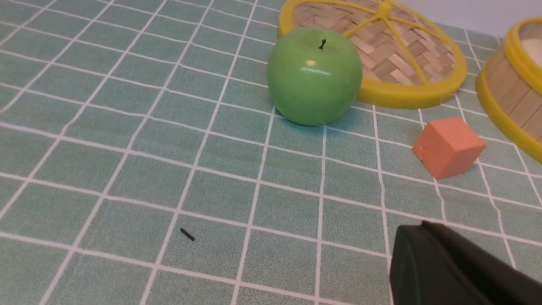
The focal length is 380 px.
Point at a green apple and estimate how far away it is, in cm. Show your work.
Pixel: (315, 62)
Edge pixels: (304, 125), (322, 29)
Span in pixels = √((322 - 304)² + (125 - 29)²) = 98 px
Physical span ≈ 7.6 cm
Distance = focal length · physical span / span in pixels = 380 · 7.6 / 98 = 29.5 cm
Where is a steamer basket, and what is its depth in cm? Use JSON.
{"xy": [413, 59], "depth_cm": 39.2}
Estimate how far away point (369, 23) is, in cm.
41.4
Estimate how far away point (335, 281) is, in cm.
23.3
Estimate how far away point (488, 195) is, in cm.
31.6
